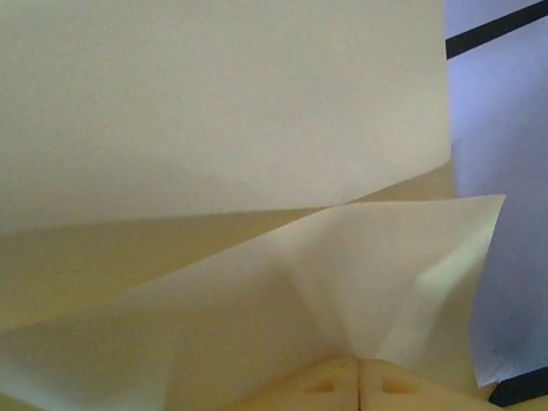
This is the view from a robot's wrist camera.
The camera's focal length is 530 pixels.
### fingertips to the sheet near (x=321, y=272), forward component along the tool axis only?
0.6 cm

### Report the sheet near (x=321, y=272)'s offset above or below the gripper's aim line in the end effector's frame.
Up: 2.1 cm

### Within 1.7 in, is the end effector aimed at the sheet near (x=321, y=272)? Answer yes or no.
Yes

